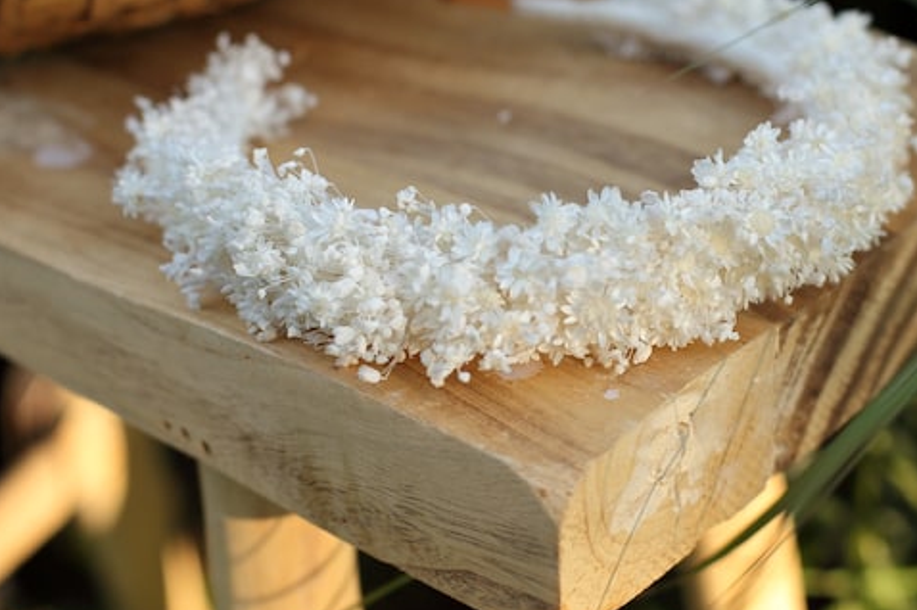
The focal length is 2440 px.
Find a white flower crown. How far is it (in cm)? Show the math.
Location: (568, 246)
Opposite edges: (171, 252), (914, 142)
Apparent size = √((914 − 171)² + (252 − 142)²) = 751 px
Physical size ≈ 17.0 cm
Depth = focal length × physical size ÷ apparent size = 2440 × 17.0 ÷ 751 = 55.2 cm
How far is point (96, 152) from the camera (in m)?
0.643
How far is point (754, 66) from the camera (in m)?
0.633
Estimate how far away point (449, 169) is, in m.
0.612
